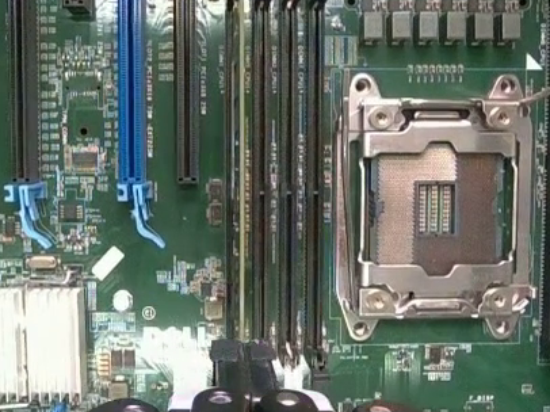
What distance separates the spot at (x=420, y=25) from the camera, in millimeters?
The depth is 203 mm.
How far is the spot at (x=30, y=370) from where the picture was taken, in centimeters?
That's 19.2 cm.
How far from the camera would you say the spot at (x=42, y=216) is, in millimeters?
Close to 198 mm.
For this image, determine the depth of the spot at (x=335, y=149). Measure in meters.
Depth: 0.209 m.
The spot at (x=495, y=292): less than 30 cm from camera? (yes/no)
Yes.
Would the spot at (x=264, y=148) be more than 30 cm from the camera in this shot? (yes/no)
No.
